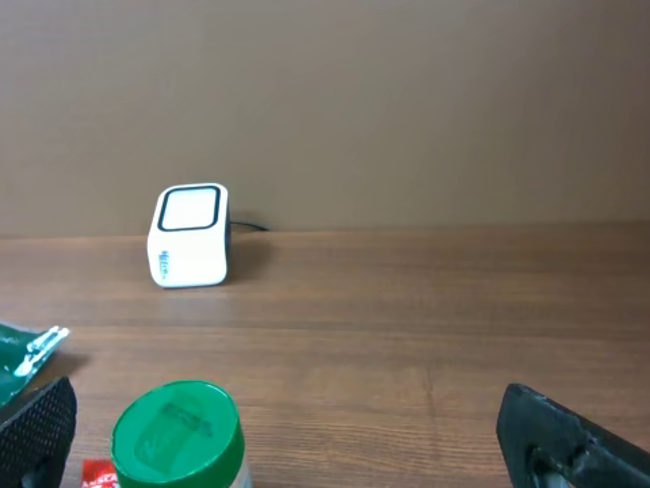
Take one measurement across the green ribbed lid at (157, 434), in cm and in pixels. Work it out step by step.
Physical size ≈ 6.6 cm
Opposite edges: (113, 434), (241, 434)
Size in pixels = 241 - 113 = 128 px
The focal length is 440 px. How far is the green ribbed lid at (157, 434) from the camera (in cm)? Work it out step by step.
Depth = focal length × physical size / size in pixels = 440 × 6.6 / 128 = 22.7 cm
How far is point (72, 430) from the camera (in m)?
0.10
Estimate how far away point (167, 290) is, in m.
0.51
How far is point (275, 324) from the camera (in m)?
0.44
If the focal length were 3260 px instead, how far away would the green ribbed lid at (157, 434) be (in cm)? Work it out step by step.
Depth = focal length × physical size / size in pixels = 3260 × 6.6 / 128 = 168.1 cm
